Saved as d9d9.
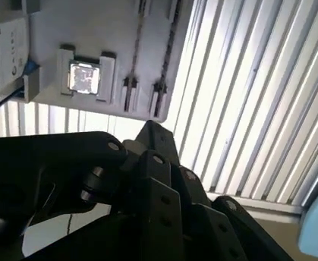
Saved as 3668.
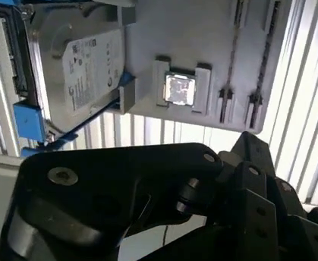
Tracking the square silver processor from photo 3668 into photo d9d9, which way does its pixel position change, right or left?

Left.

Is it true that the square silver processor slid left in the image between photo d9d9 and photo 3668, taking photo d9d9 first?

No.

